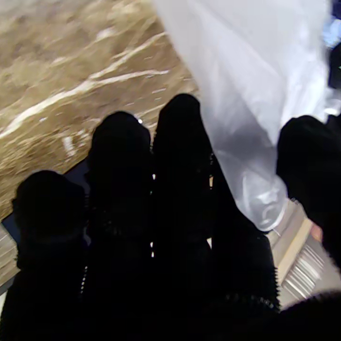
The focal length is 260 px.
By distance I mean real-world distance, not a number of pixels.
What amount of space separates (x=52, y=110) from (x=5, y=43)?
0.205 feet

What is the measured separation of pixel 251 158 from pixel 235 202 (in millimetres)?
19

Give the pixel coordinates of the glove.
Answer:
[258, 95]

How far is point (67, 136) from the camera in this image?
222 millimetres

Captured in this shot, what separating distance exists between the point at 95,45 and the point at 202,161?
0.120 meters

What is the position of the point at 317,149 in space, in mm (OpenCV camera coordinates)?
(44, -6, 76)

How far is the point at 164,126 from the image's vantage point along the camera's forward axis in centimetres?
9.6

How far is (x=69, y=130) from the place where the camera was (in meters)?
0.216

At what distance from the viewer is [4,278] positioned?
426 mm

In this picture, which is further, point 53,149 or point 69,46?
point 53,149

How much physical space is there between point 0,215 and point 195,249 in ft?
0.752

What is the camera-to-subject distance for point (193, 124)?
0.093 m

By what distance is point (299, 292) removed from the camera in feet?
2.259

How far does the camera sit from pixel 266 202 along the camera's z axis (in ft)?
0.321

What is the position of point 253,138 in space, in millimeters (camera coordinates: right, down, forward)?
(31, -12, 94)

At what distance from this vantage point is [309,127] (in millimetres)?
82

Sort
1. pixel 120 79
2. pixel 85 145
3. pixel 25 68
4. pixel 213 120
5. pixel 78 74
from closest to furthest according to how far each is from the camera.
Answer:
1. pixel 213 120
2. pixel 25 68
3. pixel 78 74
4. pixel 120 79
5. pixel 85 145

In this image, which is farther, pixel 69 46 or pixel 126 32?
pixel 126 32
